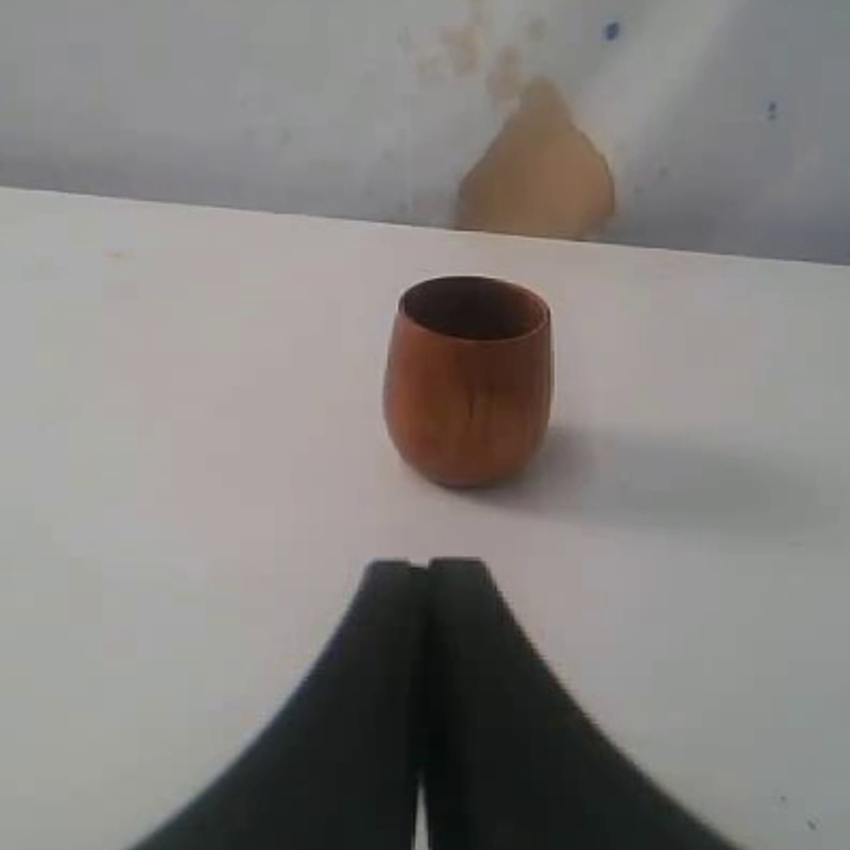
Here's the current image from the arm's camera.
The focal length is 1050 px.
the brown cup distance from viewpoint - 420 millimetres
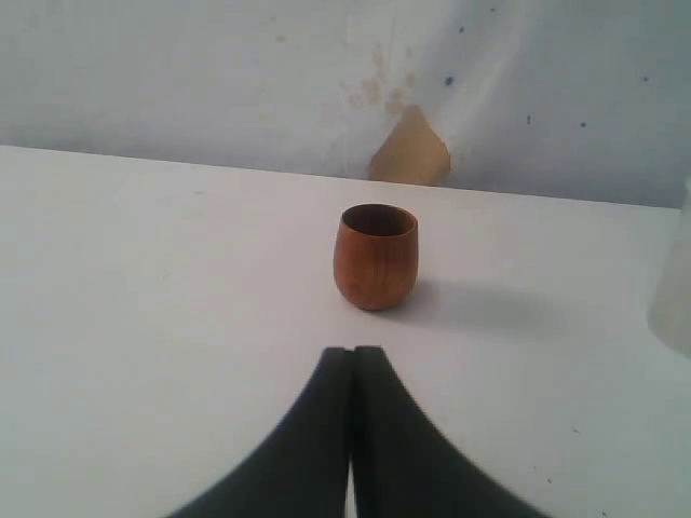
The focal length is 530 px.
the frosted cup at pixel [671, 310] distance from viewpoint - 437 millimetres
